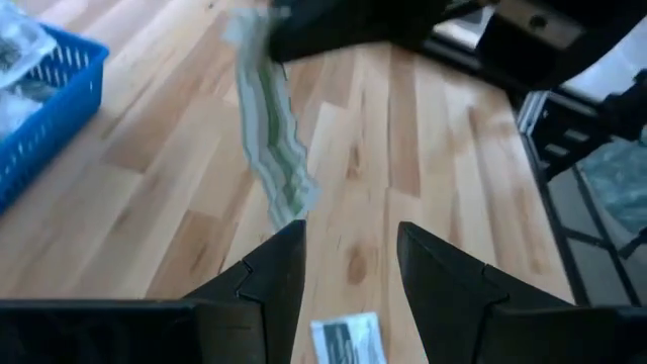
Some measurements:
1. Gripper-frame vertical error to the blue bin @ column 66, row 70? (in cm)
5.3 cm up
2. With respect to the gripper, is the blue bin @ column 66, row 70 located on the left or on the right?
left
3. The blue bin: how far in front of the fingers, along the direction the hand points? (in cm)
19.6 cm
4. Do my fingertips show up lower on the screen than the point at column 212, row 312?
no
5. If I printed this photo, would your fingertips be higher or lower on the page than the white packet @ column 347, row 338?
higher
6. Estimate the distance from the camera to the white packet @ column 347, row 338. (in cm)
25.1 cm
